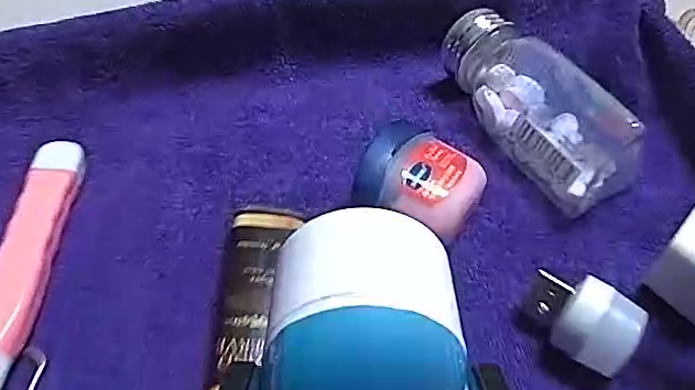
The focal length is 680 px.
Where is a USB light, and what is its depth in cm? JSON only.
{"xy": [589, 323], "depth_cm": 17.7}
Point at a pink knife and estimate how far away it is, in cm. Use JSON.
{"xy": [28, 251], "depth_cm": 17.8}
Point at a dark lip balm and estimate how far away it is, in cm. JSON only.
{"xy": [248, 295], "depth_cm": 18.0}
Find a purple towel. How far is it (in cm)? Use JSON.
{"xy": [176, 130], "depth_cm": 22.9}
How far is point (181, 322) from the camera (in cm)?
18.4
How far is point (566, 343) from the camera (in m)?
0.18
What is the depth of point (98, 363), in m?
0.17
